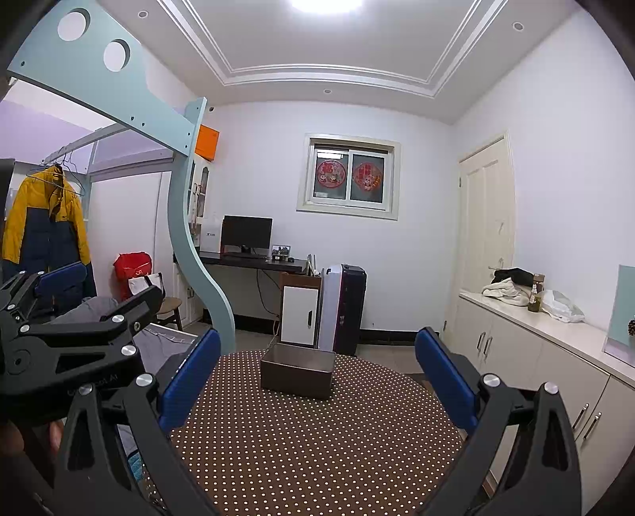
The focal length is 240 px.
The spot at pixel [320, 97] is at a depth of 7.4 feet.
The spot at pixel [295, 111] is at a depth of 7.7 feet.
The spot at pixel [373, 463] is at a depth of 0.9 feet.
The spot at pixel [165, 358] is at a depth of 2.5 feet.
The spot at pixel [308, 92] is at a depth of 7.1 feet.
